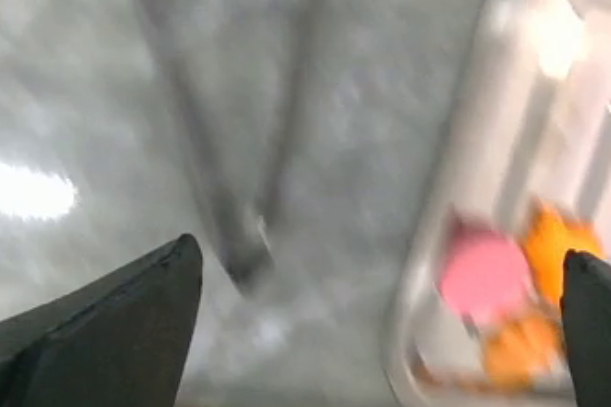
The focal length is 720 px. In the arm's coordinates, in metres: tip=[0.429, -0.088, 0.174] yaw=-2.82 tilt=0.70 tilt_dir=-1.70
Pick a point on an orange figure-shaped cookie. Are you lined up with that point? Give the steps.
Orange figure-shaped cookie: pixel (523, 350)
Where the gripper would land if lowered vertically: (261, 120)
Offset right in the picture ≈ 0.123 m
Offset up in the picture ≈ -0.121 m
Picture right, in the arm's axes = (cos(yaw), sin(yaw)) = (cos(-2.82), sin(-2.82)) = (-0.949, -0.316)
Picture up, in the arm's axes = (-sin(yaw), cos(yaw)) = (0.316, -0.949)
Move = offset right × picture right + offset up × picture up = 0.123 × (-0.949, -0.316) + (-0.121) × (0.316, -0.949) = (-0.155, 0.076) m
New position = tip + move = (0.429, -0.088) + (-0.155, 0.076) = (0.274, -0.012) m
Distance to move = √((-0.155)² + 0.076²) = 0.173 m
Lined up (within 0.02 m)? 0.173 ≥ 0.02, so no
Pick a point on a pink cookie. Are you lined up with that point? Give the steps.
Pink cookie: pixel (486, 282)
Where the gripper would land if lowered vertically: (261, 120)
Offset right in the picture ≈ 0.100 m
Offset up in the picture ≈ -0.081 m
Picture right, in the arm's axes = (cos(yaw), sin(yaw)) = (cos(-2.82), sin(-2.82)) = (-0.949, -0.316)
Picture up, in the arm's axes = (-sin(yaw), cos(yaw)) = (0.316, -0.949)
Move = offset right × picture right + offset up × picture up = 0.100 × (-0.949, -0.316) + (-0.081) × (0.316, -0.949) = (-0.120, 0.045) m
New position = tip + move = (0.429, -0.088) + (-0.120, 0.045) = (0.309, -0.043) m
Distance to move = √((-0.120)² + 0.045²) = 0.128 m
Lined up (within 0.02 m)? 0.128 ≥ 0.02, so no
